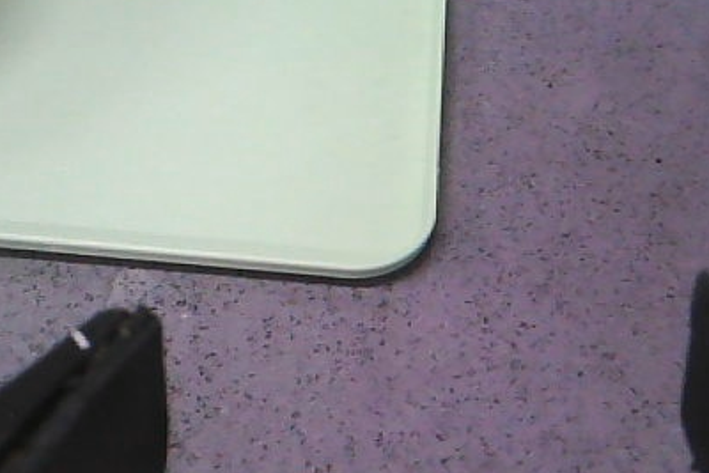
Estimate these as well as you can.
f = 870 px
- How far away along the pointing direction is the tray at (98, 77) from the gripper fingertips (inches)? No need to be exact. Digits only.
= 12
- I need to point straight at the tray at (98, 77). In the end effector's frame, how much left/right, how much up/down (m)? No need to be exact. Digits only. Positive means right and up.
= (-0.16, -0.06)
